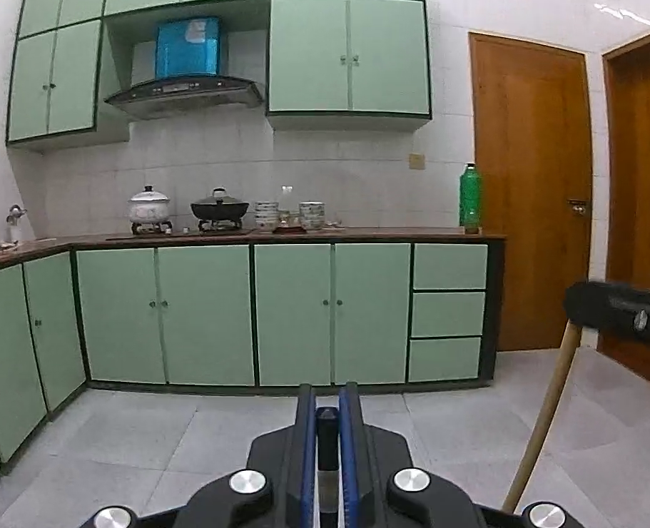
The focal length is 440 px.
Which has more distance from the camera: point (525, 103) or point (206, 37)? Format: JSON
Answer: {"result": "point (525, 103)"}
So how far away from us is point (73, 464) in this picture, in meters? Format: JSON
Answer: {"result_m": 1.34}
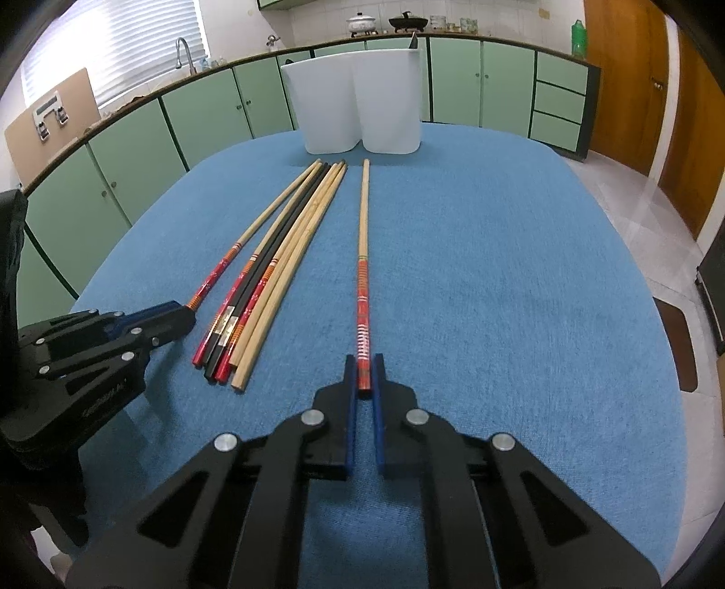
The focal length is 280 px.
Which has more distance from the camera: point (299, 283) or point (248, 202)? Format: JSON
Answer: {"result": "point (248, 202)"}
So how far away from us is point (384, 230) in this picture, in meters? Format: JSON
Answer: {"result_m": 0.19}
